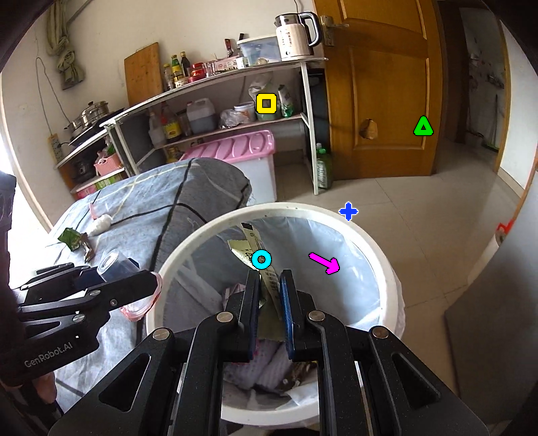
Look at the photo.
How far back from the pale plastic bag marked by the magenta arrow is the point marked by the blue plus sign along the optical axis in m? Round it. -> 0.76 m
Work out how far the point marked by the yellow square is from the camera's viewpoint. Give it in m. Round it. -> 1.03 m
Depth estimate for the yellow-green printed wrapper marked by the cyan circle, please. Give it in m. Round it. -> 0.12 m
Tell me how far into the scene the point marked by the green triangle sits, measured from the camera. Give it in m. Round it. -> 0.88 m
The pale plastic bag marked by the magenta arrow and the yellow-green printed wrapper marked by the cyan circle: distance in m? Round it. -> 0.15 m
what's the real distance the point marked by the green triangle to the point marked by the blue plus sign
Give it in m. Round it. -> 0.77 m
